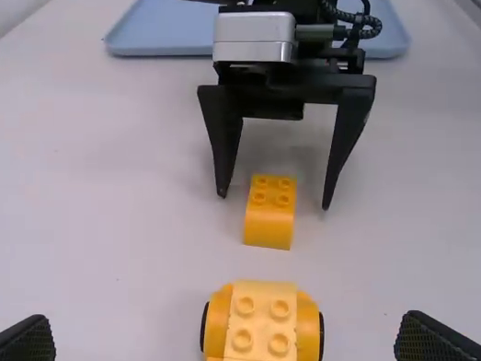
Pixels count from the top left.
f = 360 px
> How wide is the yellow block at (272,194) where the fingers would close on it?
3.1 cm.
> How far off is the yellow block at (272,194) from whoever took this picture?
24.7 cm.
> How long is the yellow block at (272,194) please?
5.2 cm.
